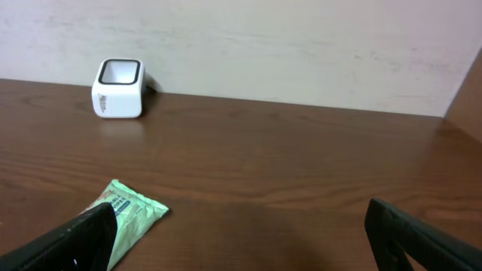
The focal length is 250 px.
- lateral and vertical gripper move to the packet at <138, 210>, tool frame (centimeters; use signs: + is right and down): -10.8, 11.0
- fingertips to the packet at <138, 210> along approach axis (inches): 5.1
